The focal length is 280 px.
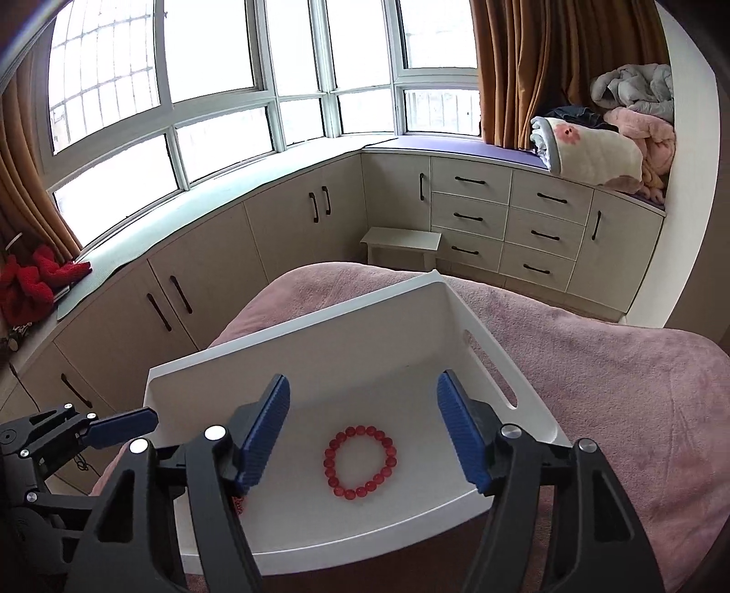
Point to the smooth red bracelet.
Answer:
[361,462]

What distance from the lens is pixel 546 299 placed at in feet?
3.770

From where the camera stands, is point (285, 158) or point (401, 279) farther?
point (285, 158)

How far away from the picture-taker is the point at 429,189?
116.4cm

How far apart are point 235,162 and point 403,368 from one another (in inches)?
61.83

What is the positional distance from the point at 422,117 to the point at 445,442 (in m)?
1.875

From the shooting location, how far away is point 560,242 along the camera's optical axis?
96.6cm

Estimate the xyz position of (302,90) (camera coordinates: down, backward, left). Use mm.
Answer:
(-1476, -1493, 435)

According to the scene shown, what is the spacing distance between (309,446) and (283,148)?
5.719 feet

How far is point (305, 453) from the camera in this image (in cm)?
23.4

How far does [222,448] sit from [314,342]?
0.160 m

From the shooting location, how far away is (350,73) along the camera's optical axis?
1.499 m

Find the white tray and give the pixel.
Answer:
(292, 333)

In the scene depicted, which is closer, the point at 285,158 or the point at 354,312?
the point at 354,312

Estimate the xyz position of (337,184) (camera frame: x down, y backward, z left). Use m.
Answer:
(-0.520, -1.154, 0.121)

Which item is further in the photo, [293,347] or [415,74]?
[415,74]

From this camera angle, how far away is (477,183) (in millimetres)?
1030

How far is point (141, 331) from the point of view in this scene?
0.583 metres

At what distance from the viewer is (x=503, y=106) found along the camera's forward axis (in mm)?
1065
